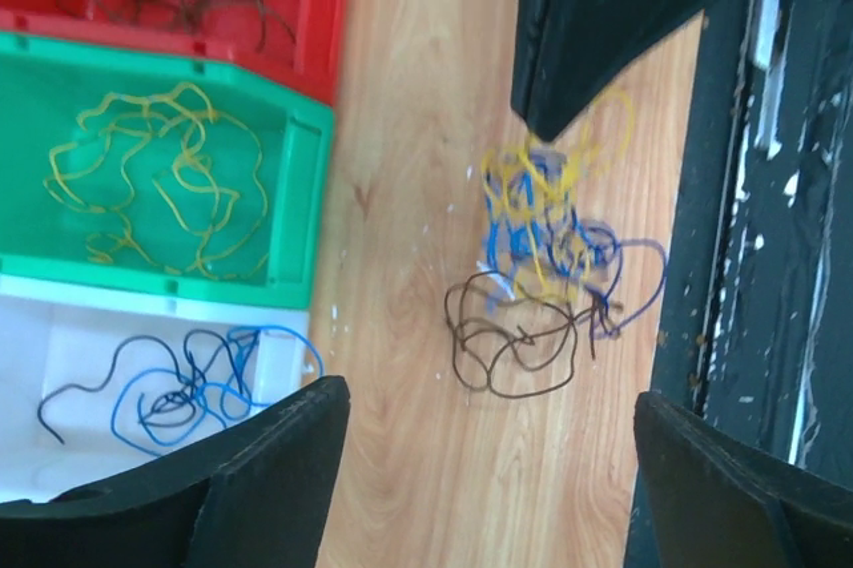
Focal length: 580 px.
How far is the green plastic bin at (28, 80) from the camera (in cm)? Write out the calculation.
Real size: about 11.9 cm
Edge pixels: (115, 287), (147, 54)
Apparent size = sqrt((147 - 115)^2 + (287 - 54)^2) = 235 px
Depth = focal length * real size / apparent size = 580 * 11.9 / 235 = 29.4 cm
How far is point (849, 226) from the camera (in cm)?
37.9
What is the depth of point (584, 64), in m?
0.136
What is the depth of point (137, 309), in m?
0.289
